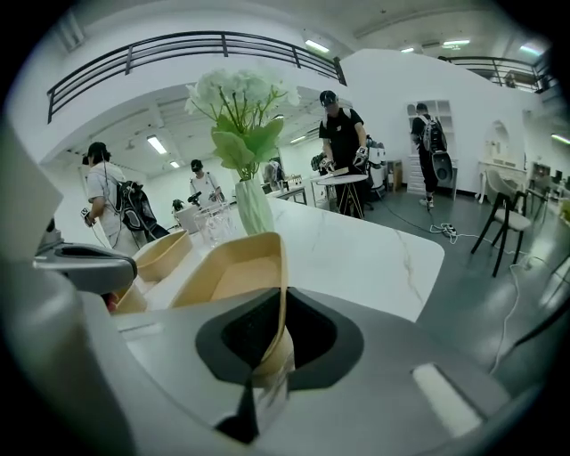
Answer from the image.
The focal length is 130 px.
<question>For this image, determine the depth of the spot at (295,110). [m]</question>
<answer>3.296</answer>
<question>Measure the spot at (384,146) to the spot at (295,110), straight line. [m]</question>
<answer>2.676</answer>
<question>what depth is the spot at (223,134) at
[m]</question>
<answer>0.139</answer>
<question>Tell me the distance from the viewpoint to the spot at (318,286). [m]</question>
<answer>0.144</answer>
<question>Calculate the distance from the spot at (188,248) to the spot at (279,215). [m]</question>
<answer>0.274</answer>
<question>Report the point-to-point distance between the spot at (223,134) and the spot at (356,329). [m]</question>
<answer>0.217</answer>
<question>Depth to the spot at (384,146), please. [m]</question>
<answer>2.430</answer>
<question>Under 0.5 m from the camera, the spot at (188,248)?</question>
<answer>yes</answer>
